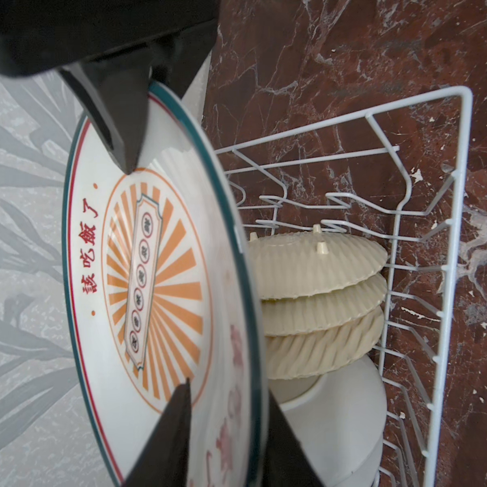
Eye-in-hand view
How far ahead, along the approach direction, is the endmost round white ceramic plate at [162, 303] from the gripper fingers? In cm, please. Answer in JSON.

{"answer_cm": 5.1}

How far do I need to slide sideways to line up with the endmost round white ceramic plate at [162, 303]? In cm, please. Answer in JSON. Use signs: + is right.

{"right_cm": -3.1}

